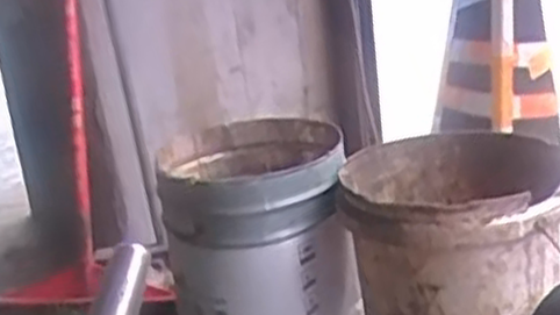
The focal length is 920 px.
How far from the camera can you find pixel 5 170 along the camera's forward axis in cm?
250.5

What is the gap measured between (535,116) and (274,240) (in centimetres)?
89.5

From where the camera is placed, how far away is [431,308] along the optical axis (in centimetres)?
106.4

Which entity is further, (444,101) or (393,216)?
(444,101)

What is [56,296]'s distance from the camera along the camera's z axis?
53.81 inches

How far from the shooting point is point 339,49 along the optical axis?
1801mm

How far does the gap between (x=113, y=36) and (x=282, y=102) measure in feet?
1.313

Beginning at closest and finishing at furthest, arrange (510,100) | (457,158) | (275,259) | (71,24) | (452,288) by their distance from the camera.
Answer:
(452,288) → (275,259) → (457,158) → (71,24) → (510,100)

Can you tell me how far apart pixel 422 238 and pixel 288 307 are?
0.747 feet

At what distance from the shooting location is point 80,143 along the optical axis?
1.423 m

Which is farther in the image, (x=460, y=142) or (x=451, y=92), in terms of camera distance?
(x=451, y=92)

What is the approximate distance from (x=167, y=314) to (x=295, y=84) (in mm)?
661

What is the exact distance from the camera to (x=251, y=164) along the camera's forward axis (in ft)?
4.524

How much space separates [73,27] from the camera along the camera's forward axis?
1435 mm

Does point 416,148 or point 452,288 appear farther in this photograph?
point 416,148

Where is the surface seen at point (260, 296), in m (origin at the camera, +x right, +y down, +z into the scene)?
(-0.024, 0.174, 1.142)

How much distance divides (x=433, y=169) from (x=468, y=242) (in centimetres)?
26.9

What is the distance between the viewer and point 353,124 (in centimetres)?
185.1

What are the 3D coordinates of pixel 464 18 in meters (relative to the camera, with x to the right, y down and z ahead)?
(0.367, -0.278, 1.827)

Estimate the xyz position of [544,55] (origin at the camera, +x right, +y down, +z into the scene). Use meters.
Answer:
(0.539, -0.209, 1.854)

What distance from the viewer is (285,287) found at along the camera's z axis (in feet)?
3.762

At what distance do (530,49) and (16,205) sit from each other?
3.950 ft

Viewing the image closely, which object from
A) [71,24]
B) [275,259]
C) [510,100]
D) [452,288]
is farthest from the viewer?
[510,100]
